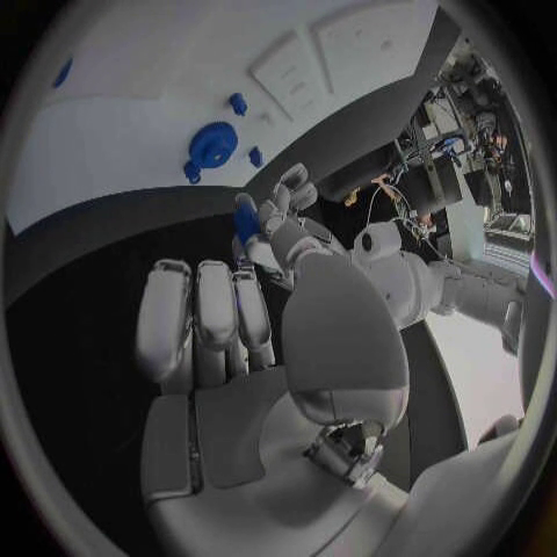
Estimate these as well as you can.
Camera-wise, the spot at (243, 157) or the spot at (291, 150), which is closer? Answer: The spot at (243, 157).
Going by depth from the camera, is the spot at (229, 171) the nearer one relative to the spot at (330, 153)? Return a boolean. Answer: True
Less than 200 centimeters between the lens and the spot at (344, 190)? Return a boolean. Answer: True
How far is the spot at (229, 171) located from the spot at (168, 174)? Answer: Approx. 10.9 centimeters.
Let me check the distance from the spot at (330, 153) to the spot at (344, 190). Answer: Approx. 112.2 centimeters.
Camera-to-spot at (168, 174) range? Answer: Approx. 15.6 centimeters.
